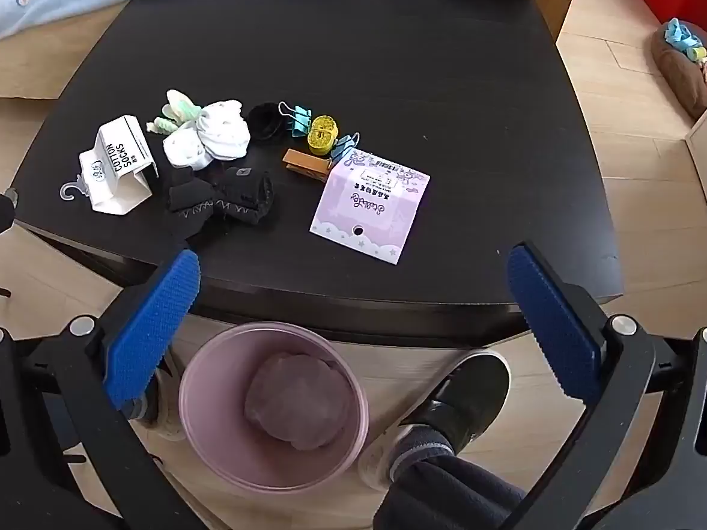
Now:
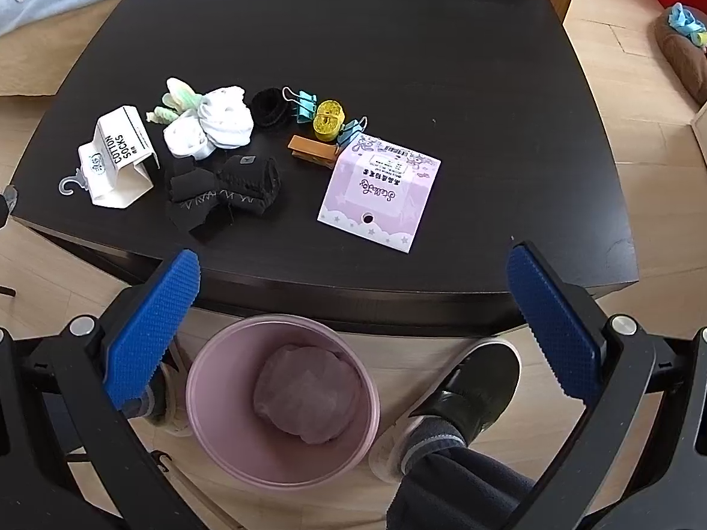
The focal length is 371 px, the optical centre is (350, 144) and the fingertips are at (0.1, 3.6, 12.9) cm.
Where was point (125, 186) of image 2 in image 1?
[124, 194]
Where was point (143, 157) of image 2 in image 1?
[143, 166]
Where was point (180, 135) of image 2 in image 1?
[179, 146]
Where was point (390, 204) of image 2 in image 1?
[380, 217]
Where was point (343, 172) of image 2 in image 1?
[335, 186]
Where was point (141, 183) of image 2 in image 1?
[140, 191]
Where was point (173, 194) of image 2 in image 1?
[171, 204]
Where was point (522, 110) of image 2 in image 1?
[512, 127]
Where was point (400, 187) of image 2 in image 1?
[389, 201]
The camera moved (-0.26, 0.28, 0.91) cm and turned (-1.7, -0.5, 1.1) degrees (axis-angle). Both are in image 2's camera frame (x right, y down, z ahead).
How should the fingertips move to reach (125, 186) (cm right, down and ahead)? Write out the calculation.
Match in image 1: (124, 194)
Lens distortion: too large to triangulate
Estimated depth: about 24.7 cm
Right of the camera: about -17.4 cm
Down from the camera: about 3.2 cm
From the fingertips = (right, down, depth) - fingertips = (-17.4, 3.2, 24.7) - (0.1, 3.6, 12.9) = (-17.5, -0.4, 11.8) cm
Between the fingers? no
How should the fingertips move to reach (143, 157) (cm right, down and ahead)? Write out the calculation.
Match in image 1: (143, 166)
Lens distortion: too large to triangulate
Estimated depth: about 24.2 cm
Right of the camera: about -15.2 cm
Down from the camera: about 0.9 cm
From the fingertips = (right, down, depth) - fingertips = (-15.2, 0.9, 24.2) - (0.1, 3.6, 12.9) = (-15.3, -2.7, 11.3) cm
Between the fingers? no
